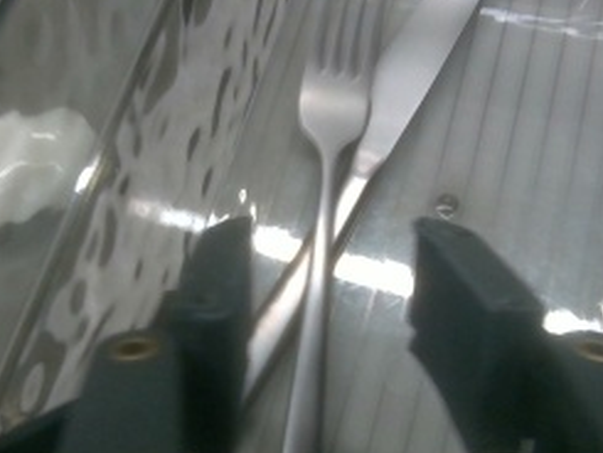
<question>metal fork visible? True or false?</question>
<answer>true</answer>
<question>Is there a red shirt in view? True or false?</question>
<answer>false</answer>
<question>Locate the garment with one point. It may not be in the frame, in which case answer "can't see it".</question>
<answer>can't see it</answer>
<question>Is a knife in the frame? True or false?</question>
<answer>true</answer>
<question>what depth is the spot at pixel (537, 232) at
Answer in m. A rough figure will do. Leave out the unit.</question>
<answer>0.17</answer>
